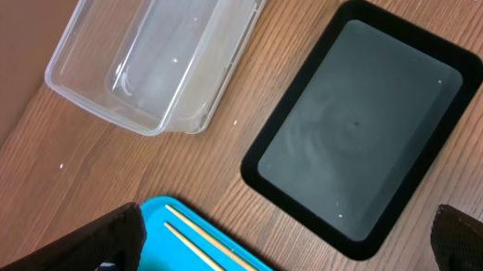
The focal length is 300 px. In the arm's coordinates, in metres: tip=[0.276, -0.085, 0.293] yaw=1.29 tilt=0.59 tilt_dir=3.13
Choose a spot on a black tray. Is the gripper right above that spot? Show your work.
Black tray: pixel (346, 160)
Spot straight below the gripper: (329, 168)
Offset right in the image ~ 0.022 m
Offset up in the image ~ 0.010 m
Image right, in the arm's axes = (cos(yaw), sin(yaw)) = (cos(1.29), sin(1.29)) = (0.277, 0.961)
Image up, in the arm's axes = (-sin(yaw), cos(yaw)) = (-0.961, 0.277)
Move = offset right * image right + offset up * image up = 0.022 * (0.277, 0.961) + 0.010 * (-0.961, 0.277) = (-0.004, 0.024) m
Target = tip + move = (0.276, -0.085) + (-0.004, 0.024) = (0.272, -0.061) m
Distance to move = sqrt((-0.004)**2 + 0.024**2) = 0.024 m
Lined up (within 0.02 m)? 0.024 >= 0.02, so no
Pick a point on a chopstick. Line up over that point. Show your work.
Chopstick: pixel (215, 242)
Spot straight below the gripper: (329, 168)
Offset right in the image ~ -0.150 m
Offset up in the image ~ -0.098 m
Image right, in the arm's axes = (cos(yaw), sin(yaw)) = (cos(1.29), sin(1.29)) = (0.277, 0.961)
Image up, in the arm's axes = (-sin(yaw), cos(yaw)) = (-0.961, 0.277)
Move = offset right * image right + offset up * image up = -0.150 * (0.277, 0.961) + (-0.098) * (-0.961, 0.277) = (0.053, -0.171) m
Target = tip + move = (0.276, -0.085) + (0.053, -0.171) = (0.329, -0.256) m
Distance to move = sqrt(0.053**2 + (-0.171)**2) = 0.179 m
Lined up before the move (within 0.02 m)? 0.179 >= 0.02, so no
